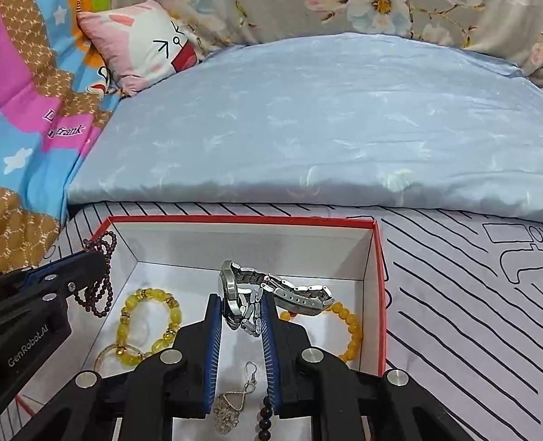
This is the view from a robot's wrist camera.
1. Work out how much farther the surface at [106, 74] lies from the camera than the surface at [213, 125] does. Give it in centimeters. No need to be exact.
21 cm
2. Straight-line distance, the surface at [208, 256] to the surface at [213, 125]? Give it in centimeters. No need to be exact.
25 cm
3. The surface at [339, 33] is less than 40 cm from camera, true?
no
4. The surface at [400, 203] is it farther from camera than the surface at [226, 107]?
no
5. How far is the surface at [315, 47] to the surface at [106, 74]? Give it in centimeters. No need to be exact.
63 cm
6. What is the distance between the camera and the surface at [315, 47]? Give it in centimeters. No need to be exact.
74 cm
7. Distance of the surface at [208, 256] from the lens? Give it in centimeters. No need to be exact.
23 cm
